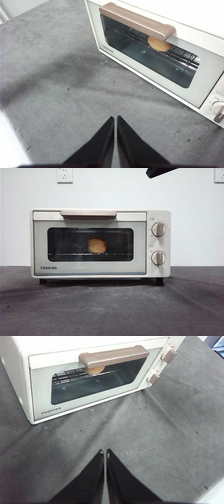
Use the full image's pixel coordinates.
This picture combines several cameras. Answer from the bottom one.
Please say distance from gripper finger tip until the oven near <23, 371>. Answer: 7.1 in
